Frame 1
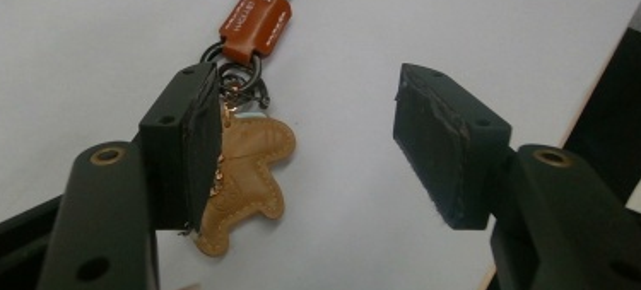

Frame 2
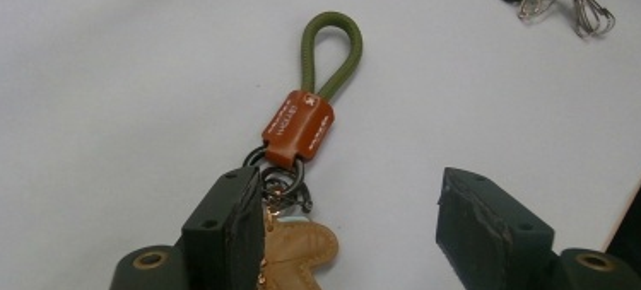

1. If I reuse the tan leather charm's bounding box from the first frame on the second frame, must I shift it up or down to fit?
Down
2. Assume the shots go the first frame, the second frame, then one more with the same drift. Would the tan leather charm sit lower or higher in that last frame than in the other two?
Lower
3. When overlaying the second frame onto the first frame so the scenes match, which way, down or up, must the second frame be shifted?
Up
